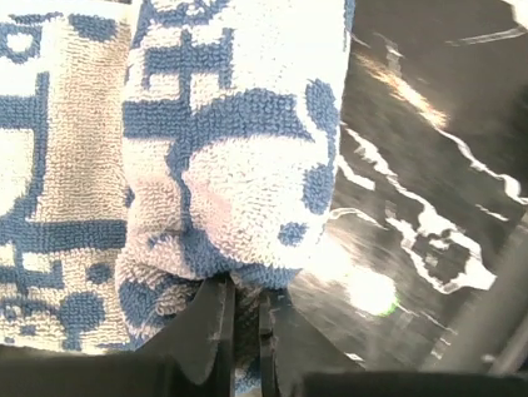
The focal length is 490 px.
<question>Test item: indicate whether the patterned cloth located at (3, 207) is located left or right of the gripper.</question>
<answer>Left, no doubt.</answer>
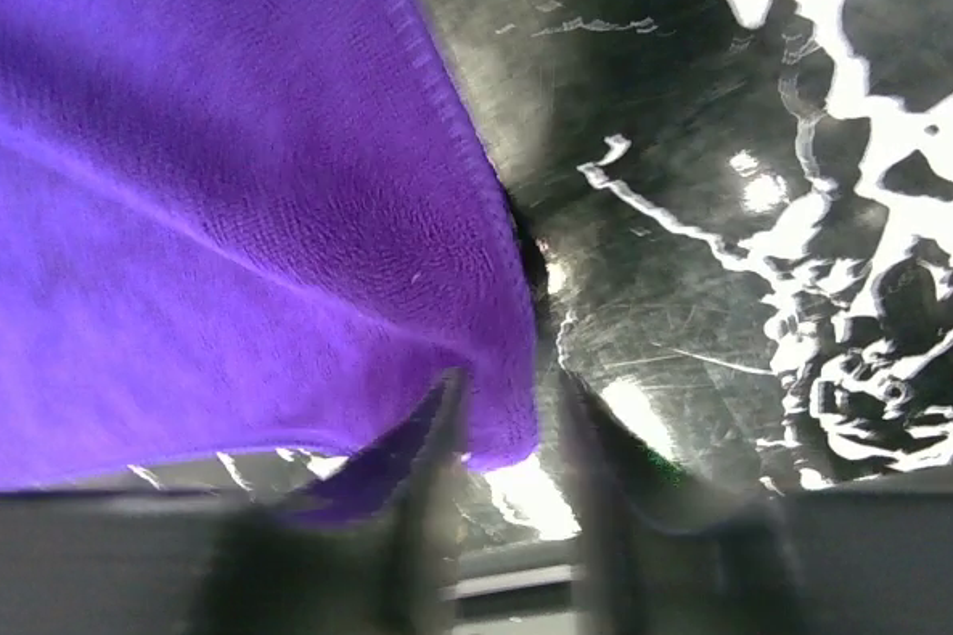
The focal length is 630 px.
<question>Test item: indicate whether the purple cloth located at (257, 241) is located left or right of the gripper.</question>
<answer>Left, no doubt.</answer>
